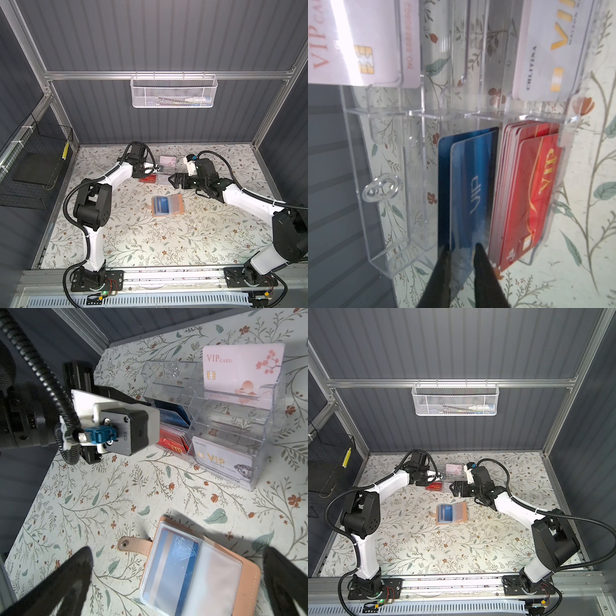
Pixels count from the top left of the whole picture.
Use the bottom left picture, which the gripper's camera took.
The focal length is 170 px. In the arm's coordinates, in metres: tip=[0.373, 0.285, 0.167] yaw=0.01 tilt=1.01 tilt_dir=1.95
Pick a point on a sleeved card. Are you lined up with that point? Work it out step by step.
Sleeved card: pixel (172, 564)
Going straight down, the gripper lands at: (232, 550)
Error right in the image ~ -0.081 m
Error up in the image ~ -0.016 m
Image right, in the arm's axes = (cos(yaw), sin(yaw)) = (cos(0.01), sin(0.01)) = (1.000, 0.010)
Image up, in the arm's axes = (-sin(yaw), cos(yaw)) = (-0.010, 1.000)
Move = error right * image right + error up * image up = -0.081 * (1.000, 0.010) + (-0.016) * (-0.010, 1.000) = (-0.081, -0.017) m
Goal = tip + move = (0.373, 0.285) + (-0.081, -0.017) = (0.292, 0.268) m
Distance to move = sqrt((-0.081)**2 + (-0.017)**2) = 0.083 m
Lined up (within 0.02 m)? 0.083 >= 0.02, so no
